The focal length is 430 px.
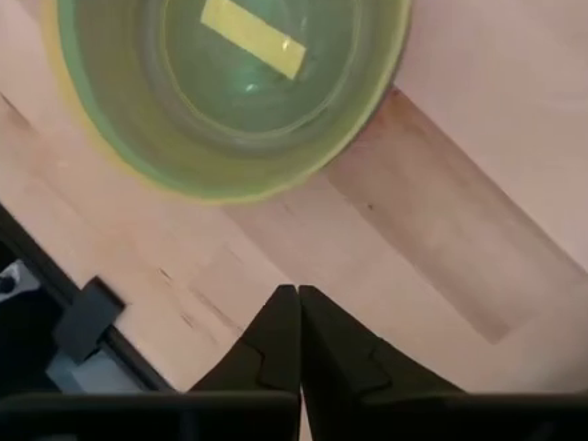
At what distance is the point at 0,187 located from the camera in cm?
23.5

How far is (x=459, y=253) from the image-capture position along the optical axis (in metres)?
0.177

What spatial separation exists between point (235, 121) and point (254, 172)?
0.034m

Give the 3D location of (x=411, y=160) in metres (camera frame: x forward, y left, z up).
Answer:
(0.174, -0.046, 0.023)

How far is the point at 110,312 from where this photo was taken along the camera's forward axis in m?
0.228

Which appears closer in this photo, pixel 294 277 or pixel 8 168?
pixel 294 277

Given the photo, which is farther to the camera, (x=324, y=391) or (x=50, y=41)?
(x=50, y=41)

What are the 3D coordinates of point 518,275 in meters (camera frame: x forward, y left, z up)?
(0.173, -0.086, -0.021)

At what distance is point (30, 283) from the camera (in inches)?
9.56

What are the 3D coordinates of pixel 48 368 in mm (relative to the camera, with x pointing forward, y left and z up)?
(250, 149, -90)

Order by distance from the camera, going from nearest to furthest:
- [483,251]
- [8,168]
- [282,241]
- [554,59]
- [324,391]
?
[324,391] → [554,59] → [483,251] → [282,241] → [8,168]

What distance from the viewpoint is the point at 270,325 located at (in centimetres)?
8.0

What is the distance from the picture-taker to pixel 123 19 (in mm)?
159

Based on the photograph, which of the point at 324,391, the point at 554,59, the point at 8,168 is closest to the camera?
the point at 324,391

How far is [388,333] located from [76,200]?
17.1 centimetres

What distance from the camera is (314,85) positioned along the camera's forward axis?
0.548ft

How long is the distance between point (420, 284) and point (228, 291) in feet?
0.290

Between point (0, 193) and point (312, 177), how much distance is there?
0.604 feet

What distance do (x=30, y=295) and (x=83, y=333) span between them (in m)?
0.044

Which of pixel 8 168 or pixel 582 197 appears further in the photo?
pixel 8 168

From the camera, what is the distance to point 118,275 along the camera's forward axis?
0.225m

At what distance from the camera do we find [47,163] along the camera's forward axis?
221mm

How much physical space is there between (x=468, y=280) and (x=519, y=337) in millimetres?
31
